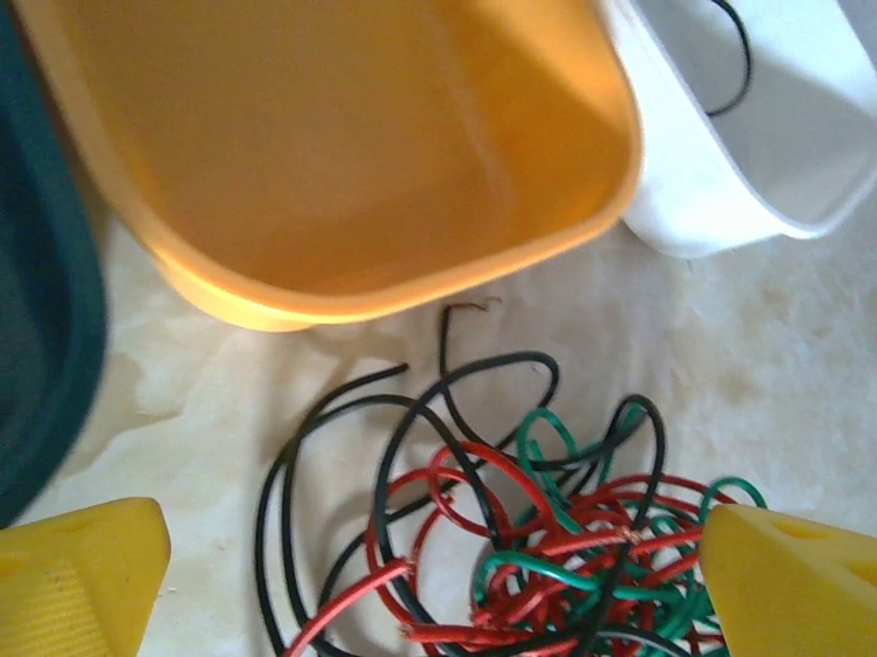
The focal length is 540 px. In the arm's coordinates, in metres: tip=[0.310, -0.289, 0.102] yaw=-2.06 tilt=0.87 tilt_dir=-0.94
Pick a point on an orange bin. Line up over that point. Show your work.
Orange bin: at (315, 160)
Where the gripper would land: (306, 516)
Offset right in the image ~ -0.008 m
Offset up in the image ~ 0.121 m
Image right, in the arm's axes = (cos(yaw), sin(yaw)) = (cos(-2.06), sin(-2.06)) = (-0.470, -0.883)
Image up, in the arm's axes = (-sin(yaw), cos(yaw)) = (0.883, -0.470)
Move = offset right * image right + offset up * image up = -0.008 * (-0.470, -0.883) + 0.121 * (0.883, -0.470) = (0.111, -0.050) m
Target = tip + move = (0.310, -0.289) + (0.111, -0.050) = (0.421, -0.339) m
Length of the move = sqrt(0.111**2 + (-0.050)**2) = 0.122 m
Lined up before the move (within 0.02 m)? 0.122 >= 0.02, so no
